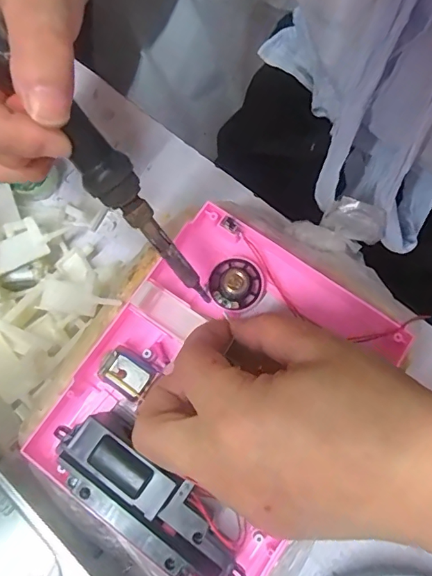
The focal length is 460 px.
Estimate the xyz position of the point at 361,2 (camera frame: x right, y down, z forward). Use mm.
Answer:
(70, -137, 221)

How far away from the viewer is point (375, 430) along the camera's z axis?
0.505ft

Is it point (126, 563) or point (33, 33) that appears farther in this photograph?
point (126, 563)

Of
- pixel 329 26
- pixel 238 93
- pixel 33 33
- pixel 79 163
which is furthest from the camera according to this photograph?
pixel 238 93

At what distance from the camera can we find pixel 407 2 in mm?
198

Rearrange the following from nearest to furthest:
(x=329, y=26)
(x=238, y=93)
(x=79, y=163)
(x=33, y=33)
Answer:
(x=33, y=33) < (x=79, y=163) < (x=329, y=26) < (x=238, y=93)

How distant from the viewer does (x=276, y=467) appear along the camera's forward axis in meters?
0.163

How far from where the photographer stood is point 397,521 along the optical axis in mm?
160

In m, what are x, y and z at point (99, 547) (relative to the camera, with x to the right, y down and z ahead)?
(-0.064, 0.143, 0.254)

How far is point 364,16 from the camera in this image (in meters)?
0.224

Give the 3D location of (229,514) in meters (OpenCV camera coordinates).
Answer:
(0.007, 0.112, 0.229)

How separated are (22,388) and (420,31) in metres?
0.267

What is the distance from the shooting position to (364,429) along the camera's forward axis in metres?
0.154

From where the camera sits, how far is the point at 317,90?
326mm

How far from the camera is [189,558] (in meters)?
0.206

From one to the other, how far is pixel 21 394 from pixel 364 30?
0.261 meters

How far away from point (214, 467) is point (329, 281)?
12.3 cm

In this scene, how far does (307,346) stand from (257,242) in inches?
3.39

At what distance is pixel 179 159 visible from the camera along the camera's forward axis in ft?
1.030

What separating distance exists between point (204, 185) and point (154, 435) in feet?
0.571

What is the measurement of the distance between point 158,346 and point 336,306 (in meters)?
0.100

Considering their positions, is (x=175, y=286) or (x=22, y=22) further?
(x=175, y=286)
